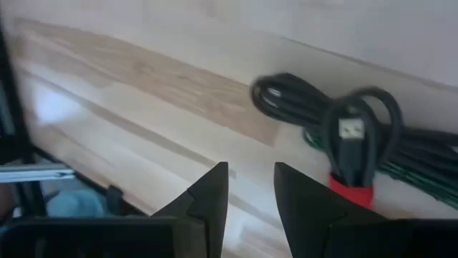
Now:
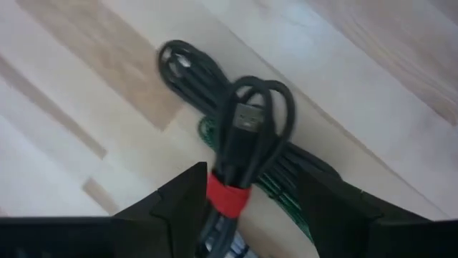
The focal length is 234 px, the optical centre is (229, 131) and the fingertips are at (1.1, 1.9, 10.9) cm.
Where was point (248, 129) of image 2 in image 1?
[355, 139]
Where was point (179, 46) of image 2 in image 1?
[268, 82]
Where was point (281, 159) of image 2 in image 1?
[398, 147]
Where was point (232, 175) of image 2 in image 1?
[352, 177]
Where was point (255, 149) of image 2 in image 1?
[369, 153]
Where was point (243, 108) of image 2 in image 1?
[345, 123]
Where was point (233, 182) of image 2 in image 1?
[355, 183]
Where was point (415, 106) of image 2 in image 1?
out of view
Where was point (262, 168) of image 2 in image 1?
[381, 161]
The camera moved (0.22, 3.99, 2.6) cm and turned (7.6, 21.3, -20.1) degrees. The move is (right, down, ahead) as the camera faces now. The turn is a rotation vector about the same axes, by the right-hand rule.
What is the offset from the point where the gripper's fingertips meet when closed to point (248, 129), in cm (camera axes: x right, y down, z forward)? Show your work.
Same point in image 1: (355, 139)
Lens distortion: small
Corrected for the turn = (355, 139) rotated by (-7.6, -21.3, 20.1) degrees = (246, 192)
Parallax in y = 192 − 129 = 63 px
Pixels from centre = 192 − 131 = 61 px
Depth = (focal length × move down − pixels from centre × move ahead) ÷ parallax = (234 × 3.99 − 61 × 2.6) ÷ 63 = (933.66 − 158.6) ÷ 63 = 775.06 ÷ 63 = 12.3 cm
Right of the camera = (x − centre x) × depth ÷ focal length = (248 − 229) × 12.3 ÷ 234 = 1.0 cm
Down from the camera = (y − centre y) × depth ÷ focal length = (129 − 131) × 12.3 ÷ 234 = -0.1 cm
Offset = (right, down, depth) − fingertips = (1.0, -0.1, 12.3) − (1.1, 1.9, 10.9) = (-0.1, -2.0, 1.4) cm
Would closing now pinch that exact spot? no
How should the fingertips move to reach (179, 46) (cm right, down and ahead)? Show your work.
Same point in image 1: (268, 82)
Lens distortion: small
Corrected for the turn = (268, 82) rotated by (-7.6, -21.3, 20.1) degrees = (191, 114)
Parallax in y = 114 − 46 = 68 px
Pixels from centre = 114 − 131 = -17 px
Depth = (focal length × move down − pixels from centre × move ahead) ÷ parallax = (234 × 3.99 − (-17) × 2.6) ÷ 68 = (933.66 − (-44.2)) ÷ 68 = 977.86 ÷ 68 = 14.4 cm
Right of the camera = (x − centre x) × depth ÷ focal length = (179 − 229) × 14.4 ÷ 234 = -3.1 cm
Down from the camera = (y − centre y) × depth ÷ focal length = (46 − 131) × 14.4 ÷ 234 = -5.2 cm
Offset = (right, down, depth) − fingertips = (-3.1, -5.2, 14.4) − (1.1, 1.9, 10.9) = (-4.2, -7.1, 3.5) cm
Would closing now pinch that exact spot? no
